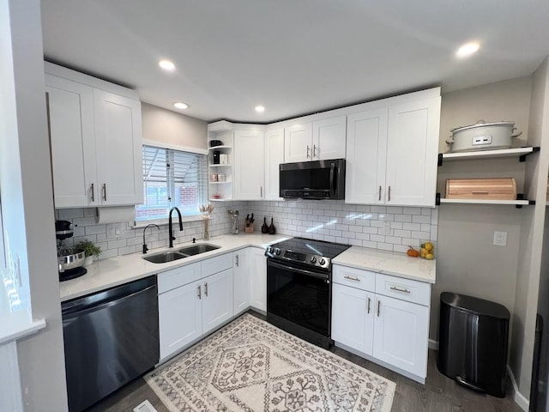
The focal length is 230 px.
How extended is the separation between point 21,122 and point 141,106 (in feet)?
5.93

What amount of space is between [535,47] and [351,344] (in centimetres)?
261

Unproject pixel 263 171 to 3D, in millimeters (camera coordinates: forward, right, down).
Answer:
(3141, -146, -472)

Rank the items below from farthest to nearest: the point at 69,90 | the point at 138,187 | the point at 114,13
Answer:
1. the point at 138,187
2. the point at 69,90
3. the point at 114,13

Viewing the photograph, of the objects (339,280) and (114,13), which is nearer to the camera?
(114,13)

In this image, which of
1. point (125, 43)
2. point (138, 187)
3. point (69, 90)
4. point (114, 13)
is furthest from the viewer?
point (138, 187)

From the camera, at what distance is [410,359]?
1909 mm

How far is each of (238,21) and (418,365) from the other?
2743 millimetres

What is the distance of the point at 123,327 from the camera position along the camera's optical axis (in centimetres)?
176

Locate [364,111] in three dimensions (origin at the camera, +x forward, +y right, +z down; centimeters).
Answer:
(234, 91, -96)

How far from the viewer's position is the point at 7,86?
960 millimetres

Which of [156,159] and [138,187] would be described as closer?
[138,187]

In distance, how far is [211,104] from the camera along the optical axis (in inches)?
97.7

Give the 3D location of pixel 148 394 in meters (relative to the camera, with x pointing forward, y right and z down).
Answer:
(1.80, -0.98, 1.47)

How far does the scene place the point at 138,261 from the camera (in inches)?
84.8

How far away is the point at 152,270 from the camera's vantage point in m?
1.93

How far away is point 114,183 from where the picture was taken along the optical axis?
201 centimetres

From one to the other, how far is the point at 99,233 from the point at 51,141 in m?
0.87

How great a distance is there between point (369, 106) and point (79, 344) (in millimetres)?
3049

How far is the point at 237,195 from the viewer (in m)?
3.10

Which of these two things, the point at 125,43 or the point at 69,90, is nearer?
the point at 125,43

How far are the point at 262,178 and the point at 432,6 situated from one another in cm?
229

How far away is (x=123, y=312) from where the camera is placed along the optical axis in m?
1.75
